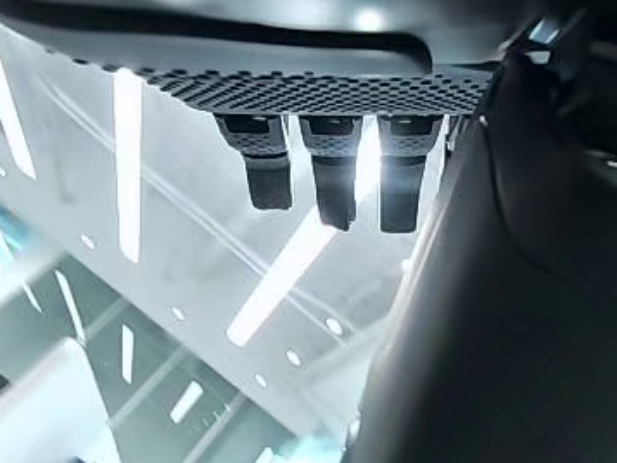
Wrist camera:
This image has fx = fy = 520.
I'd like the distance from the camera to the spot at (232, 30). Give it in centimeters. 6.1 centimeters
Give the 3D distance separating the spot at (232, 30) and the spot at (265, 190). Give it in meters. 0.126 meters
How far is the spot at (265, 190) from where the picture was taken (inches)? 7.3 inches
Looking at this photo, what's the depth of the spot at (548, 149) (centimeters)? 5.0 centimeters
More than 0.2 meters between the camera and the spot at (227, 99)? no
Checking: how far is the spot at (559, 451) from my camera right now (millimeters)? 64 millimeters
